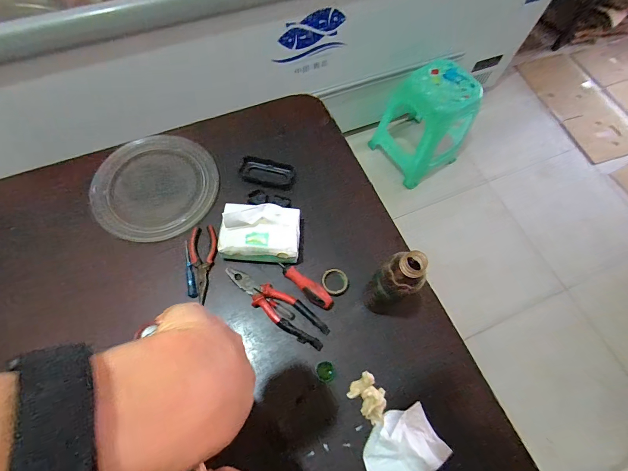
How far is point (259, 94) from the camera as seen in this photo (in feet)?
3.659

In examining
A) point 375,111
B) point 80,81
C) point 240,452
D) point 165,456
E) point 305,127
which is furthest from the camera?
point 375,111

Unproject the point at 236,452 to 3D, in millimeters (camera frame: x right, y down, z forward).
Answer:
(-117, 324, 487)

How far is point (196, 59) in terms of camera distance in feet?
3.389

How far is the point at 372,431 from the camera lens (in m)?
0.510

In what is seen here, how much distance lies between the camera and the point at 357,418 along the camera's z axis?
520 mm

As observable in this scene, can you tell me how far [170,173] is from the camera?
0.683 m

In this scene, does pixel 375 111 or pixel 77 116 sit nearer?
pixel 77 116

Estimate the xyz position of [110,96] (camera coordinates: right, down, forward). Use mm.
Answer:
(-639, -436, 1020)

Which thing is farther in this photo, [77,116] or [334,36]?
[334,36]

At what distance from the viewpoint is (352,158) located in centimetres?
72.4

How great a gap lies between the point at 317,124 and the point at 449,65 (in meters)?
0.884

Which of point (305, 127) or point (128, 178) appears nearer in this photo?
point (128, 178)

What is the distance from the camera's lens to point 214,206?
0.656m

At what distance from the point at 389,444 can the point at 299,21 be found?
1163 millimetres

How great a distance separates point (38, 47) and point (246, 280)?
931 mm

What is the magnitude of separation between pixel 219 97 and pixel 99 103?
0.369m

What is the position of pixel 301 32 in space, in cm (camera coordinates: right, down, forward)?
(-4.3, -68.0, 109.3)

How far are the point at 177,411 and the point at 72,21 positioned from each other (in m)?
1.175

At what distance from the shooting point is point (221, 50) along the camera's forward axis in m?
1.026

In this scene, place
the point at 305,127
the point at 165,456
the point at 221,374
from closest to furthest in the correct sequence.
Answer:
the point at 165,456
the point at 221,374
the point at 305,127

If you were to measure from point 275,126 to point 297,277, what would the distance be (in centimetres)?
37.8

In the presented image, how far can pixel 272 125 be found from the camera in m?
0.761
